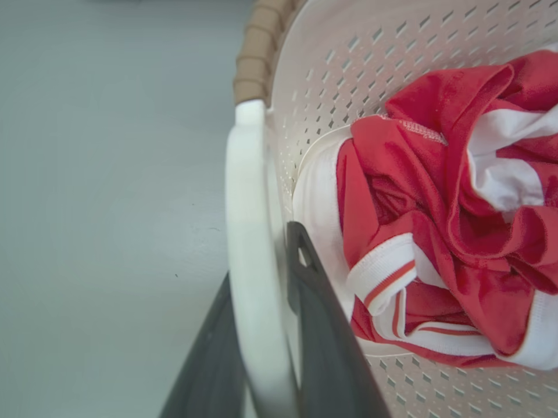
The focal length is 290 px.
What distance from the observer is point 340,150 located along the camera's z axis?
0.161 metres

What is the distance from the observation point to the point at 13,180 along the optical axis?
231 millimetres

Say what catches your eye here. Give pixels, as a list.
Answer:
- handle (256, 66)

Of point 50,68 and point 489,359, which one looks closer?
point 489,359

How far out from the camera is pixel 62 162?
0.767 ft

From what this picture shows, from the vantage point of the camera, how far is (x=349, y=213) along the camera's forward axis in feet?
0.488

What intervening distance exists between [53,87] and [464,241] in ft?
1.074

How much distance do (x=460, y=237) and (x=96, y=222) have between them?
0.856 feet

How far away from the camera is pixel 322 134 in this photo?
0.569 ft

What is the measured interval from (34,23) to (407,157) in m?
0.315

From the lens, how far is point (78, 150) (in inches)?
9.25

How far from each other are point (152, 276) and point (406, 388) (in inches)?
7.79

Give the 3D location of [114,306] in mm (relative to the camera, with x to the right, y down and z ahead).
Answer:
(-135, 81, 225)

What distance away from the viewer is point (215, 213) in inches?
9.16

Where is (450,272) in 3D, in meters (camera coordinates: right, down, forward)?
(0.089, 0.033, 0.147)

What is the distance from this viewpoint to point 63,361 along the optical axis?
21.9 cm

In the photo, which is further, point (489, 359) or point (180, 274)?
point (180, 274)
